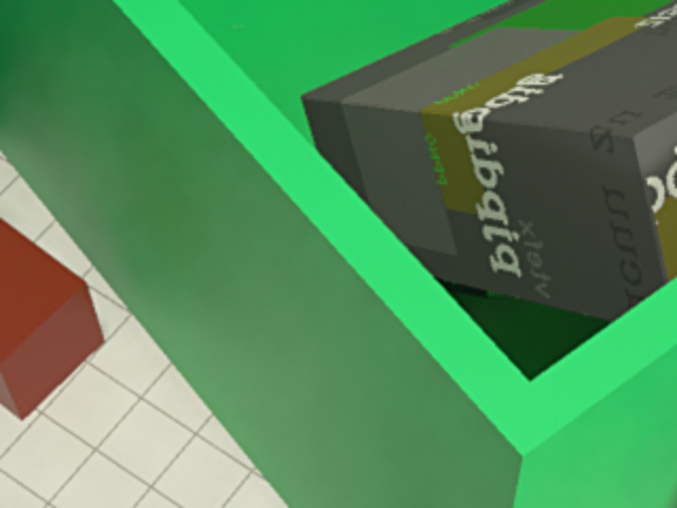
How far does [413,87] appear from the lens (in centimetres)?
49.2

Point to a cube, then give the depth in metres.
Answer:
(9, 318), 0.562 metres

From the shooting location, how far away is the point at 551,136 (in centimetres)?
42.1

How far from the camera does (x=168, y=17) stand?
0.404 metres

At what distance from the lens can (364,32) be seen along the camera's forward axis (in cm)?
68.1

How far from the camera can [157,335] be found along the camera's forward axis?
0.594 m

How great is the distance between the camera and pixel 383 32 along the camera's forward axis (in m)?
0.681

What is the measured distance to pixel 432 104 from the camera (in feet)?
1.537

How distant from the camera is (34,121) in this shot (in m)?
0.567
